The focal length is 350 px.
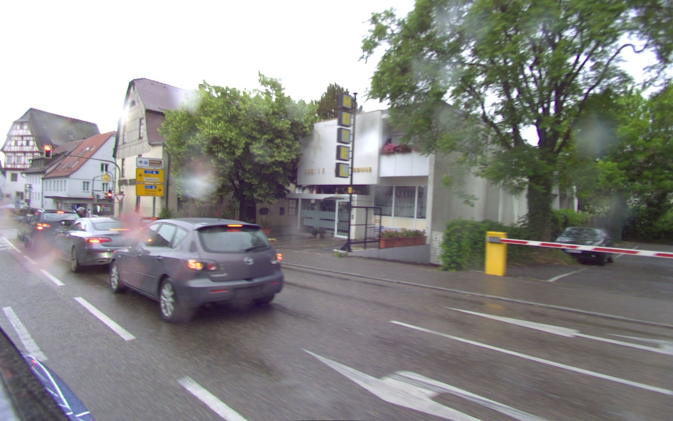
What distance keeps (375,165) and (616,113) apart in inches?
406

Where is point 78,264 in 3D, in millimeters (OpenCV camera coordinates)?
(-6500, 1385, 8994)

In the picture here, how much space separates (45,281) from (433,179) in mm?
14625

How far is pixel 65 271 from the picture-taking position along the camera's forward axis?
914 cm

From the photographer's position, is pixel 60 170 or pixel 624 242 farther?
pixel 60 170

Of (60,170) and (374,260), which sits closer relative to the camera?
(374,260)

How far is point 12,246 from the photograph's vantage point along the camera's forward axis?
16.2 m

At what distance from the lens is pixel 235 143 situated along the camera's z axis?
1985 centimetres

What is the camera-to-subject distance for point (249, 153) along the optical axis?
2096 cm

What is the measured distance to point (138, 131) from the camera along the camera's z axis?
29712 millimetres

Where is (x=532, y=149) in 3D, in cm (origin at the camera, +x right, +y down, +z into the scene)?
(690, -200, 1199)

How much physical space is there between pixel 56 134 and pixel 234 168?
74728mm

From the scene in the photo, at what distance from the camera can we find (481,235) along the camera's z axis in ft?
33.5

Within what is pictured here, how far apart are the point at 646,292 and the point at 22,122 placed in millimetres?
93558

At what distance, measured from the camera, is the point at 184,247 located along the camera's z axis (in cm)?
486

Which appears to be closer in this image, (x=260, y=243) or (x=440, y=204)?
(x=260, y=243)

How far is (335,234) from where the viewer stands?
2124cm

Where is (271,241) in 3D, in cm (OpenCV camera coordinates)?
(-95, 50, 554)

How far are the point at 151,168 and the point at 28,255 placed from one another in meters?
15.9

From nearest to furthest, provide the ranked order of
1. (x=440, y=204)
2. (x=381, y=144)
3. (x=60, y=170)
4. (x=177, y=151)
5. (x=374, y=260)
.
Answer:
(x=374, y=260)
(x=440, y=204)
(x=381, y=144)
(x=177, y=151)
(x=60, y=170)

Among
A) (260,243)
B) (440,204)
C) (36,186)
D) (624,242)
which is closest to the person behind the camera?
(260,243)

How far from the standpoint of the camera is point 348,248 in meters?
15.7

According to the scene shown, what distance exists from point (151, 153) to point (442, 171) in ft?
72.6
